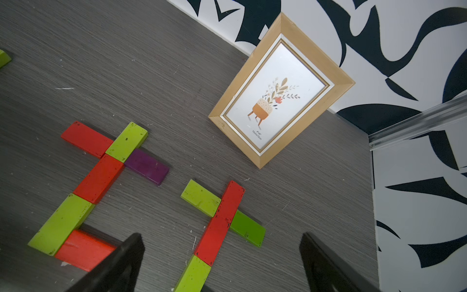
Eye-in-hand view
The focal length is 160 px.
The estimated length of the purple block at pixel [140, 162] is 60 mm.
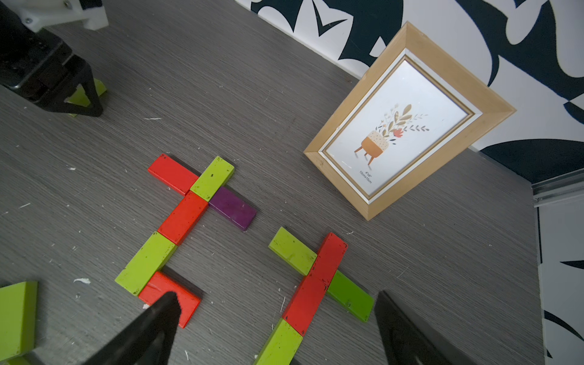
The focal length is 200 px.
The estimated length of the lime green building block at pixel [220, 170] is 57 mm.
